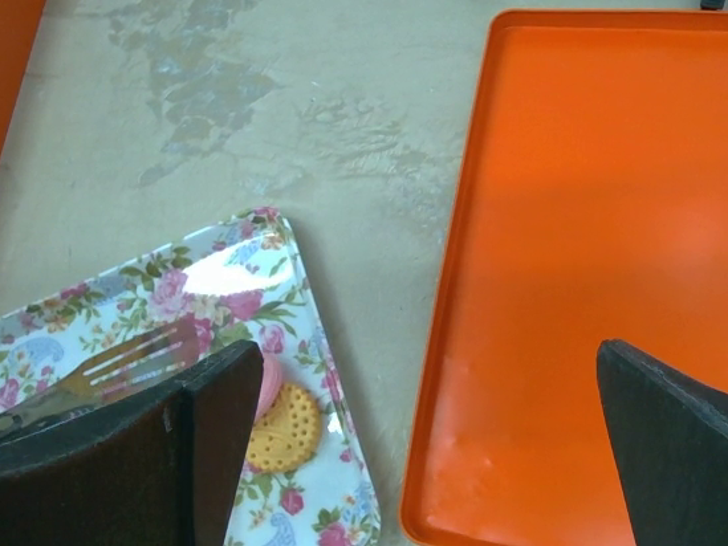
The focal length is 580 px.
(1) Which sits closer to the camera, pixel [357, 517] or pixel [642, 504], in this frame? Answer in a sentence.
Solution: Pixel [642, 504] is in front.
(2) What is the direct line distance between pixel [357, 517] and pixel [642, 504]? Answer in a sentence.
Solution: I get 20.9 cm.
(3) Depth reading at pixel [334, 74]? Tell me briefly.
Solution: 40.0 cm from the camera.
(4) Pixel [0, 0] or pixel [696, 489]: which one is farther away from the camera? Tell me briefly.
Solution: Looks like pixel [0, 0].
(5) Pixel [82, 39] from pixel [696, 489], distance? Answer in a sentence.
Solution: The distance is about 52.5 cm.
(6) What's the distance to pixel [82, 39] from the camera position? Tell me briefly.
Solution: 48.1 cm.
